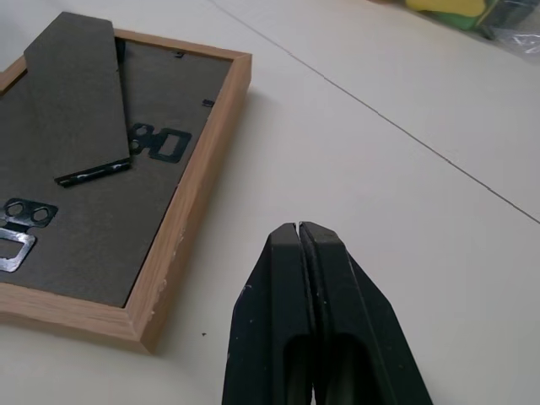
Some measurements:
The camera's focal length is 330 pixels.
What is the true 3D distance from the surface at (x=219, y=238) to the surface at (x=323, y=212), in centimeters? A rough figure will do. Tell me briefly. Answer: As the crow flies, the surface at (x=219, y=238) to the surface at (x=323, y=212) is 5 centimeters.
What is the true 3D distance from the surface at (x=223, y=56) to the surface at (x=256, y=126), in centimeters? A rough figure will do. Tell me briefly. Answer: As the crow flies, the surface at (x=223, y=56) to the surface at (x=256, y=126) is 5 centimeters.
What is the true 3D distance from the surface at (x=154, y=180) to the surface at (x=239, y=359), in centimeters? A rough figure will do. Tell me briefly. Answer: As the crow flies, the surface at (x=154, y=180) to the surface at (x=239, y=359) is 10 centimeters.
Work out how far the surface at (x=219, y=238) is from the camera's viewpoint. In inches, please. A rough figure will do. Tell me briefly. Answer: In camera coordinates, the surface at (x=219, y=238) has a depth of 6 inches.
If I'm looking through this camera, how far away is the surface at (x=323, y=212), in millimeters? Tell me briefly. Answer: The camera is separated from the surface at (x=323, y=212) by 170 millimeters.
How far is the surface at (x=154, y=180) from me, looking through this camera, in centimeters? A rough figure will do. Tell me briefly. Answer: The camera sees the surface at (x=154, y=180) at a depth of 14 centimeters.
